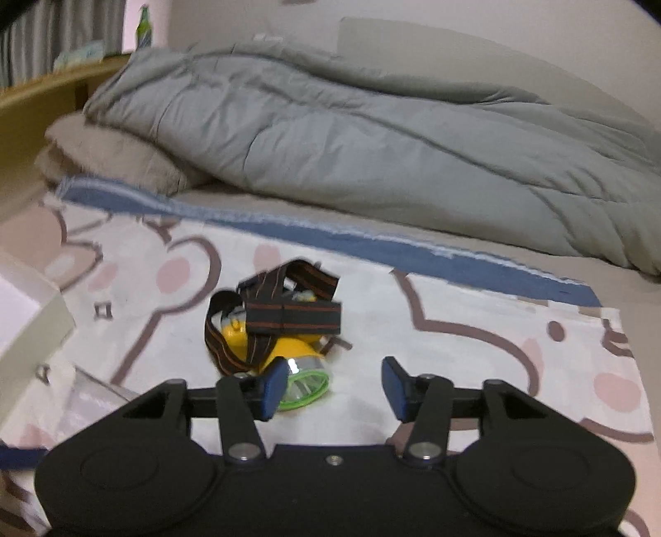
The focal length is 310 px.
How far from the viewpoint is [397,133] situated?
438 millimetres

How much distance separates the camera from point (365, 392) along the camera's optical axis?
0.210 m

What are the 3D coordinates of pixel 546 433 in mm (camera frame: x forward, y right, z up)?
(53, 48, -34)

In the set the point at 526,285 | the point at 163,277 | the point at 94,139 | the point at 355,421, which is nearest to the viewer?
the point at 355,421

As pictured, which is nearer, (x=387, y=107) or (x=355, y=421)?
(x=355, y=421)

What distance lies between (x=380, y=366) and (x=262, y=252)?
0.160 metres

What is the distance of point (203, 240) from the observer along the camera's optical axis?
0.312m

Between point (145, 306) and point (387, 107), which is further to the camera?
point (387, 107)

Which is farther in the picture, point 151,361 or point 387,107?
point 387,107

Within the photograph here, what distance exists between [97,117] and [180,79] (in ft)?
0.600

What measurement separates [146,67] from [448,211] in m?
0.607

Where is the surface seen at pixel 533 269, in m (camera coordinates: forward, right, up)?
(0.349, 0.260, 0.026)

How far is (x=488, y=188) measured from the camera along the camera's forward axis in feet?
1.312

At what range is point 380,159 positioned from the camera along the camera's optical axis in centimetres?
42.4

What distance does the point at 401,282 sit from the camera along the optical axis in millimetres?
279

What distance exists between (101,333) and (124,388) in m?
0.080

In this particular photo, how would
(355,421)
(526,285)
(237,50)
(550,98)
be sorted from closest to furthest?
(355,421) → (526,285) → (237,50) → (550,98)

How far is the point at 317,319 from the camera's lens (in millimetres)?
205

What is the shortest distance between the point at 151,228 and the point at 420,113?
0.451 m

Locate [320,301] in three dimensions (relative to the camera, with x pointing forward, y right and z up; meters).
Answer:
(0.208, -0.011, -0.009)

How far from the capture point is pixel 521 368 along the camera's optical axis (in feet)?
0.735

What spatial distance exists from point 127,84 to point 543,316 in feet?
2.376

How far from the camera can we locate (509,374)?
0.221 m
